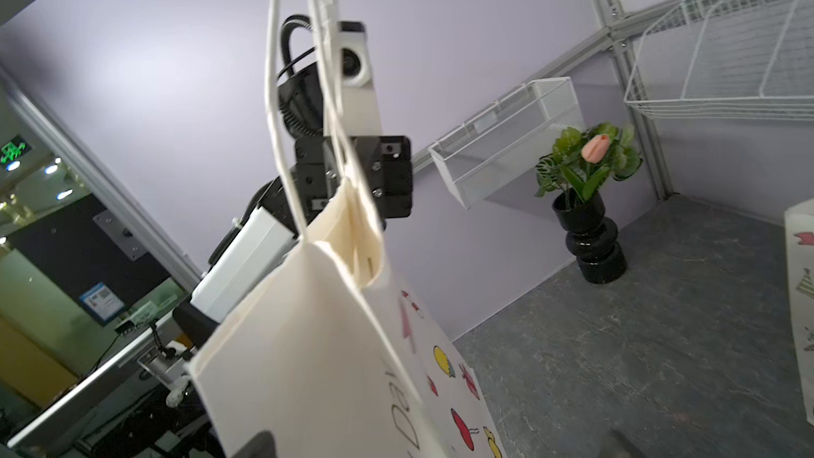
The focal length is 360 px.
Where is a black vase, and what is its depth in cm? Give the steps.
Location: (593, 230)
Opposite edges: (577, 198), (608, 281)
Size in the image = sqrt((608 - 577)**2 + (281 - 198)**2) = 89 px
Physical size ~ 18.4 cm
Depth = focal length * physical size / size in the image = 360 * 18.4 / 89 = 74.4 cm
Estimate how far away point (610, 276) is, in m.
0.737
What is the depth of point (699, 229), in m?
0.719
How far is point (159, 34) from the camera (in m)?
0.639
